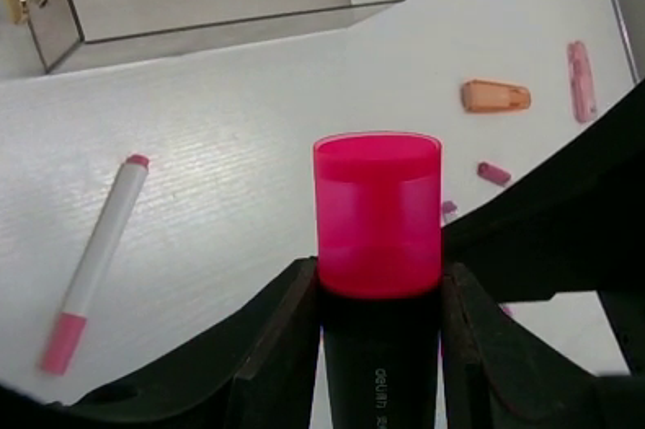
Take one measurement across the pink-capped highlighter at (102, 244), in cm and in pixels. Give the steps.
Physical size: about 12.1 cm
Opposite edges: (50, 373), (138, 155)
Apparent size = sqrt((138 - 50)^2 + (373 - 155)^2) = 235 px
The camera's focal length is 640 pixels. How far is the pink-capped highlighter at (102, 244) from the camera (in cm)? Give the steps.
Depth = focal length * physical size / apparent size = 640 * 12.1 / 235 = 33.0 cm
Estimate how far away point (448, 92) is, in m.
0.54
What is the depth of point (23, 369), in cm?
31.4
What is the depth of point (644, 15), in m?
0.82
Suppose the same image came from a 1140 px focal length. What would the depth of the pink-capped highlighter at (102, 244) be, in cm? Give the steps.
Depth = focal length * physical size / apparent size = 1140 * 12.1 / 235 = 58.7 cm
